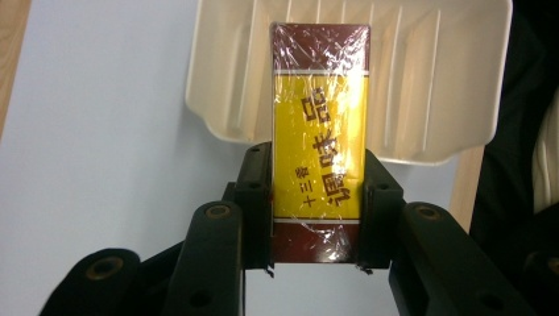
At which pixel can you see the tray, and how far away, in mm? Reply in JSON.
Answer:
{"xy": [447, 79], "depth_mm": 268}

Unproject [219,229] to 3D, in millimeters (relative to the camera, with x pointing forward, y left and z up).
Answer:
(67, 14, -17)

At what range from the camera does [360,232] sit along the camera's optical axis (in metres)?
0.083

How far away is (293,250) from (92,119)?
12.98 inches

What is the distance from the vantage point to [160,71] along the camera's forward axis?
320 millimetres

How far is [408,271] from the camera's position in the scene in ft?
0.231

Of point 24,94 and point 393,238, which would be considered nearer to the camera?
point 393,238

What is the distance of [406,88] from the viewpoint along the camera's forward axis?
291mm

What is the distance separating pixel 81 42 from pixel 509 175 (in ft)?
1.697

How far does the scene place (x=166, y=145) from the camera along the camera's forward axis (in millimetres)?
317

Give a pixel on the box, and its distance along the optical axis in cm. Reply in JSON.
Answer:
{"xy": [321, 141], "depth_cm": 8.3}

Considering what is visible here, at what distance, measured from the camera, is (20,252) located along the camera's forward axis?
0.323 metres

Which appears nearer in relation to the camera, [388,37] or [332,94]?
[332,94]

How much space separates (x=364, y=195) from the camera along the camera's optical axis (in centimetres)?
8.2

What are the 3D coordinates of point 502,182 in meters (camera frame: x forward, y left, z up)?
(0.329, -0.259, -0.028)

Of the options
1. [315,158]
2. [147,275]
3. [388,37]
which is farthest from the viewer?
[388,37]

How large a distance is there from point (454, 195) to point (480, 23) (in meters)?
0.165

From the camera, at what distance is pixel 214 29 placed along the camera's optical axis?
24.9 cm

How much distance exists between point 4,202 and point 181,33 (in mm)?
280
